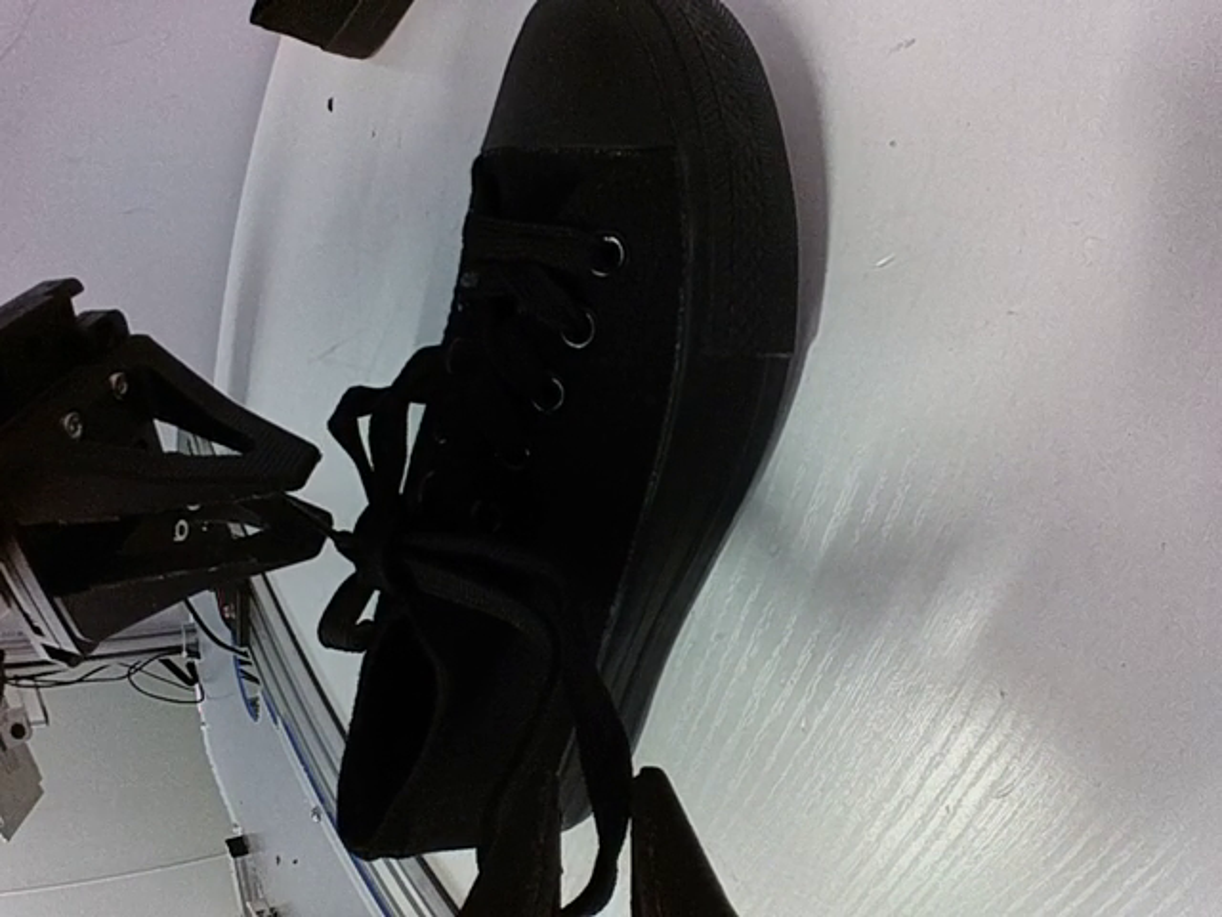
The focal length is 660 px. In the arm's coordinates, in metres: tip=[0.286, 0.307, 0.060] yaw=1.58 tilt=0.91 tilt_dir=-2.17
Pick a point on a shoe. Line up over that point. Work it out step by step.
Shoe: pixel (600, 386)
Spot straight below the gripper: (813, 685)
Gap right in the image ≈ -0.030 m
Gap up in the image ≈ 0.066 m
Image right, in the arm's axes = (cos(yaw), sin(yaw)) = (cos(1.58), sin(1.58)) = (-0.009, 1.000)
Image up, in the arm's axes = (-sin(yaw), cos(yaw)) = (-1.000, -0.009)
Move = gap right * image right + gap up * image up = -0.030 * (-0.009, 1.000) + 0.066 * (-1.000, -0.009) = (-0.066, -0.031) m
Target = tip + move = (0.286, 0.307) + (-0.066, -0.031) = (0.220, 0.276) m
Distance to move = sqrt((-0.066)^2 + (-0.031)^2) = 0.073 m
Already lined up (within 0.02 m)? 0.073 >= 0.02, so no
